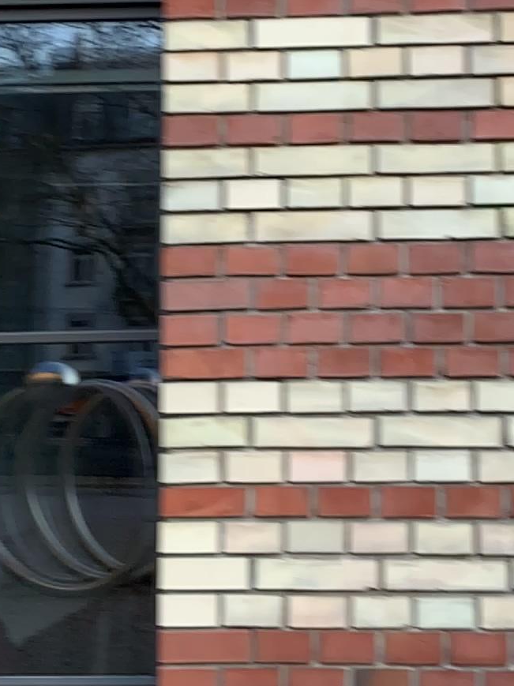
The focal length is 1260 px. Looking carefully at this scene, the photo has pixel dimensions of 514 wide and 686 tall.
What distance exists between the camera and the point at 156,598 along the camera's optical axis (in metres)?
2.64

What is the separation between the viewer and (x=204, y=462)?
8.63 ft

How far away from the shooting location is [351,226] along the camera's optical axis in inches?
103

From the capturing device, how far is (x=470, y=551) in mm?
2551

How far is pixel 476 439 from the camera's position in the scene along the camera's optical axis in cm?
256

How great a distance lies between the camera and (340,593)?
2584 millimetres

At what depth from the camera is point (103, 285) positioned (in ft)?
9.67

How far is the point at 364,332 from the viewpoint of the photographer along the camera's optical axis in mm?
2597

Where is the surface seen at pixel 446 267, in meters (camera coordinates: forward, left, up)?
(2.58, -0.39, 0.16)

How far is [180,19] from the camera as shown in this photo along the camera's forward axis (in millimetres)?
2671
